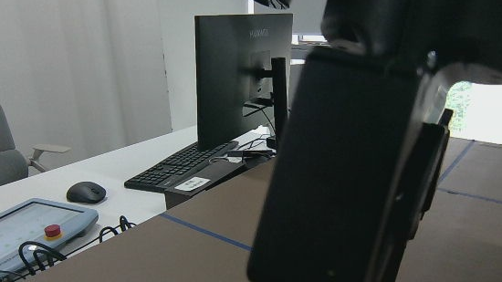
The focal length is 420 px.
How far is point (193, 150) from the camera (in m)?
1.430
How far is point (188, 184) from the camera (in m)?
1.025
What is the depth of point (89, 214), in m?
0.963
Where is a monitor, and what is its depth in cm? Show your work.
Position in the image: (235, 46)
Edge pixels: (243, 14), (245, 131)
Size in pixels = sqrt((245 - 243)**2 + (131 - 14)**2) = 117 px
Actual size ~ 31.4 cm
Distance = focal length * actual size / size in pixels = 420 * 31.4 / 117 = 112.7 cm
